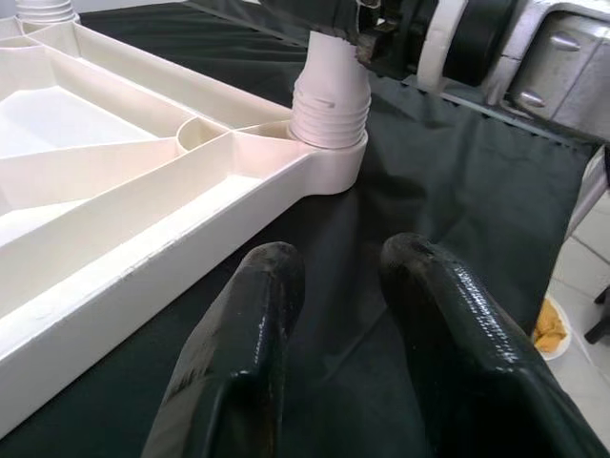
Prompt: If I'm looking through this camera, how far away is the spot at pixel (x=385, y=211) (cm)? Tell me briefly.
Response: Looks like 26 cm.

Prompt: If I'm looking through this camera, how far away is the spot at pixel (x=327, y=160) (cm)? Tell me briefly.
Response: Looks like 25 cm.

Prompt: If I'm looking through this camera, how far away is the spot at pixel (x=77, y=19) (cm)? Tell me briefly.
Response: Looks like 39 cm.

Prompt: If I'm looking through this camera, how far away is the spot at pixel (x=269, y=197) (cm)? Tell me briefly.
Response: Looks like 22 cm.

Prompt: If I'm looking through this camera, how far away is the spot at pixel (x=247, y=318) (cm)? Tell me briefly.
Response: Looks like 6 cm.

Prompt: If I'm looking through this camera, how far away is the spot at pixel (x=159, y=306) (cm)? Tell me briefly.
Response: Looks like 17 cm.

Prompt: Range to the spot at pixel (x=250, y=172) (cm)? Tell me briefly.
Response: Maybe 26 cm.

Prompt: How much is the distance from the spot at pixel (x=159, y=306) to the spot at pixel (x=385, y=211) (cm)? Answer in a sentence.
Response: It comes to 15 cm.

